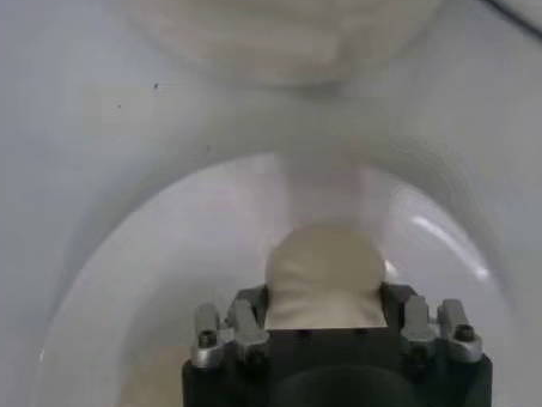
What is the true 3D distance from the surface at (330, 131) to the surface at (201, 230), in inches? 4.7 inches
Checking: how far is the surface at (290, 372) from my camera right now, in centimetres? 13.7 centimetres
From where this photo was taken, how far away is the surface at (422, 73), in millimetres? 309 millimetres
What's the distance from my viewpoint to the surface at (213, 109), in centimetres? 29.5 centimetres
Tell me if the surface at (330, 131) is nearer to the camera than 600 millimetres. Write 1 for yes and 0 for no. 1
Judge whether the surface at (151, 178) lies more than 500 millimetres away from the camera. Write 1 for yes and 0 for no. 0
